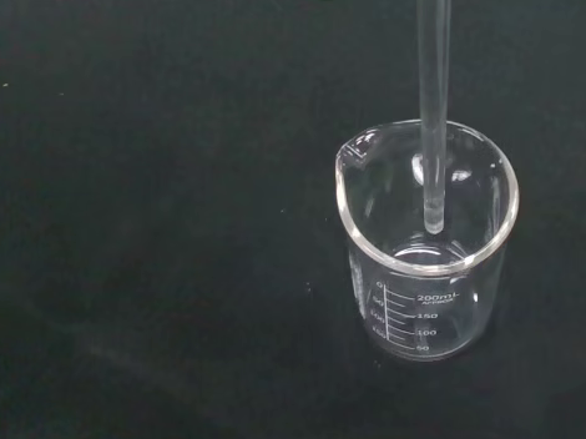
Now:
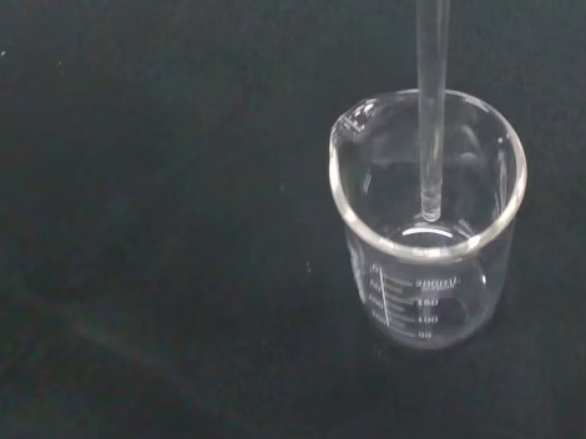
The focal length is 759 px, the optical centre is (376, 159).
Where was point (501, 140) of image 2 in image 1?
[494, 166]
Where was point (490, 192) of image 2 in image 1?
[483, 215]
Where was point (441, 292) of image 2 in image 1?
[441, 306]
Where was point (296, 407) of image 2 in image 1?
[300, 419]
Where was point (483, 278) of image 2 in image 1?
[474, 296]
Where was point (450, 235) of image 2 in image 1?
[443, 255]
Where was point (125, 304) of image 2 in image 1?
[133, 323]
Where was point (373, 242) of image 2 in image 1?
[378, 258]
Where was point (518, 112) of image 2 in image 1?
[503, 139]
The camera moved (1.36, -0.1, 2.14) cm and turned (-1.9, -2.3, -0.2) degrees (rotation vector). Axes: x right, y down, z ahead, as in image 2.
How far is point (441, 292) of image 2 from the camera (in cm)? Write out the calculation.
Same point in image 1: (441, 306)
Lens distortion: small
Corrected for the turn = (441, 306) rotated by (1.9, 2.3, 0.2) degrees = (471, 281)
Disparity in x = 471 - 441 = 30 px
Pixels from centre = 471 - 376 = 95 px
Depth = (focal length * move right - pixels from centre * move ahead) / disparity = (759 * 1.36 - 95 * 2.14) / 30 = (1032.24 - 203.3) / 30 = 828.94 / 30 = 27.6 cm
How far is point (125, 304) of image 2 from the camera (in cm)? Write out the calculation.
Same point in image 1: (133, 323)
Lens distortion: small
Corrected for the turn = (133, 323) rotated by (1.9, 2.3, 0.2) degrees = (167, 294)
Disparity in x = 167 - 125 = 42 px
Pixels from centre = 167 - 376 = -209 px
Depth = (focal length * move right - pixels from centre * move ahead) / disparity = (759 * 1.36 - (-209) * 2.14) / 42 = (1032.24 - (-447.26)) / 42 = 1479.5 / 42 = 35.2 cm
